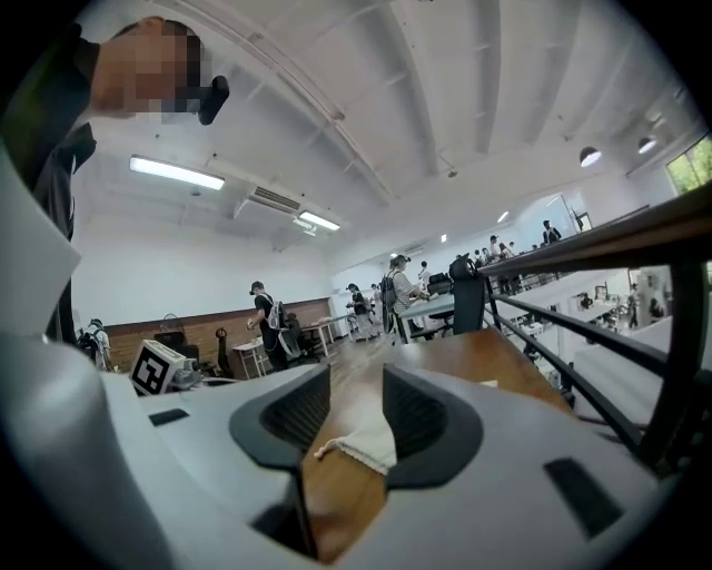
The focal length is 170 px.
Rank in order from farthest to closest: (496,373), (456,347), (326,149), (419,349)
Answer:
(326,149) → (419,349) → (456,347) → (496,373)

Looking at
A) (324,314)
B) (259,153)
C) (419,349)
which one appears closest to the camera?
(419,349)

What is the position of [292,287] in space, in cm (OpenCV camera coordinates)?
(-160.0, 14.4, 411.9)

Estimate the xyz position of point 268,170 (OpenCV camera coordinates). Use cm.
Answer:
(-139.6, -180.3, 225.2)

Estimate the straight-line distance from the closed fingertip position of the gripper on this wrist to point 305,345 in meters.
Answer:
3.905

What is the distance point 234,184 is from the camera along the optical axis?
2.073m

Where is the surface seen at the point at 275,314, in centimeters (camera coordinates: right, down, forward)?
(-117.2, 47.8, 231.6)

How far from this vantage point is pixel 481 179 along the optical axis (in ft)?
10.326

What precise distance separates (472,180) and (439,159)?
109.6 cm

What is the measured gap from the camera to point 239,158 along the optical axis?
182.6 centimetres

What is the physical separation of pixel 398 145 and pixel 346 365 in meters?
4.102

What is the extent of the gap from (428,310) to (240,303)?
3312mm

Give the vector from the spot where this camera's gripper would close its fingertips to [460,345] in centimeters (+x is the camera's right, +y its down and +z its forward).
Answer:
(44.8, 21.4, 50.6)

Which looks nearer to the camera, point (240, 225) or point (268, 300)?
point (268, 300)

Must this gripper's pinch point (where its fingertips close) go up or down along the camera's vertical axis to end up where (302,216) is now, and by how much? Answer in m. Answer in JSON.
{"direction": "up", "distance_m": 1.263}

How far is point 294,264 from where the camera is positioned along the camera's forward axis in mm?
4321

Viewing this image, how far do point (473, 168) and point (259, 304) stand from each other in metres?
5.383

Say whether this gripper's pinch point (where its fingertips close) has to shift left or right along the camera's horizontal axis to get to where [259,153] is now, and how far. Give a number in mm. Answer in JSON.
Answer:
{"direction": "left", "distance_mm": 1379}

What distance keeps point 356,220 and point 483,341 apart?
4.653 meters

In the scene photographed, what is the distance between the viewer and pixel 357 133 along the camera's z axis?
7.015 ft

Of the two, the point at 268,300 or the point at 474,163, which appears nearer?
the point at 268,300

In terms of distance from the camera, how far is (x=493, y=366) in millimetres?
375

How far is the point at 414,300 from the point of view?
2611 mm

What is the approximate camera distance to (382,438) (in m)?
0.261

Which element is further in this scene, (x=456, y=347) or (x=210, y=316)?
(x=210, y=316)

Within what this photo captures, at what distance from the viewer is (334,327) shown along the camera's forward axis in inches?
205.96

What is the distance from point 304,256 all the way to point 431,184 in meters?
3.959
